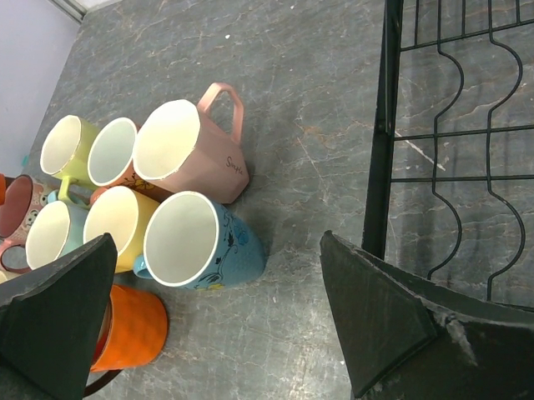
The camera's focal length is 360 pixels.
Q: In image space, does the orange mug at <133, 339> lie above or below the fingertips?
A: In the photo, the orange mug at <133, 339> is below the fingertips.
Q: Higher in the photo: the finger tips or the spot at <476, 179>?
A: In the photo, the spot at <476, 179> appears higher than the finger tips.
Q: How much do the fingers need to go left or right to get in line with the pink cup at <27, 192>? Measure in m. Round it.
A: 0.24 m to the left or so.
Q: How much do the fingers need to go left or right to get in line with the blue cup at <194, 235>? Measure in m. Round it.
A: 0.02 m to the left or so.
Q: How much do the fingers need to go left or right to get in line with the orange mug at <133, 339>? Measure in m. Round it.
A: 0.09 m to the left or so.
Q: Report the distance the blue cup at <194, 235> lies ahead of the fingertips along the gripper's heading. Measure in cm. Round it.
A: 11 cm along the approach axis.
